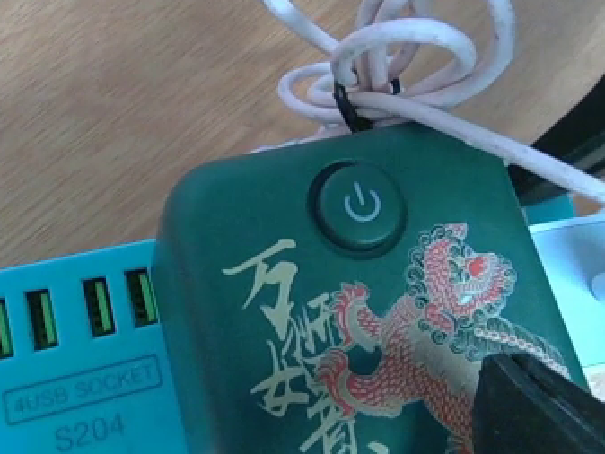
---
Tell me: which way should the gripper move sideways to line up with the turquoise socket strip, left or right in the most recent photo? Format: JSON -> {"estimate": "left"}
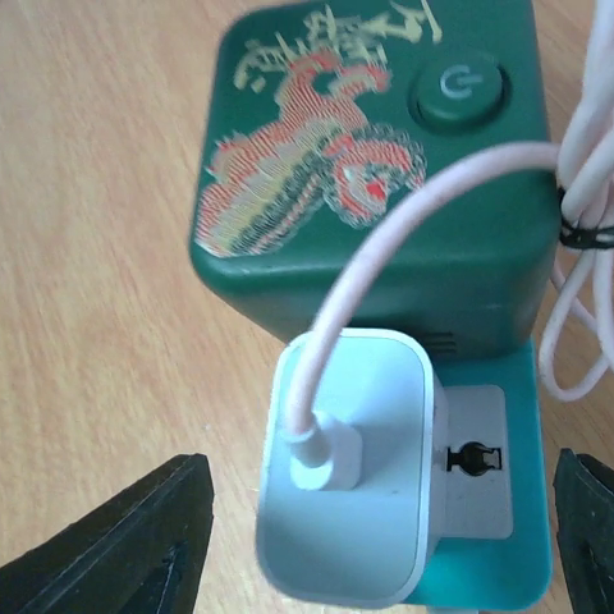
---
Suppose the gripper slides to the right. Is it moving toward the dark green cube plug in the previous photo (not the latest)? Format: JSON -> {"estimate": true}
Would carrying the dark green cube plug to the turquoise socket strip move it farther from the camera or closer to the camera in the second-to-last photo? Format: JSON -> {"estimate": "farther"}
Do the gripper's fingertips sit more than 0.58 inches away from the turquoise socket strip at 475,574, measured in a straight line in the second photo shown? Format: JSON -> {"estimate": true}
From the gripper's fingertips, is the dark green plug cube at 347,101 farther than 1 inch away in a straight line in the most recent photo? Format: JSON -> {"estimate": true}
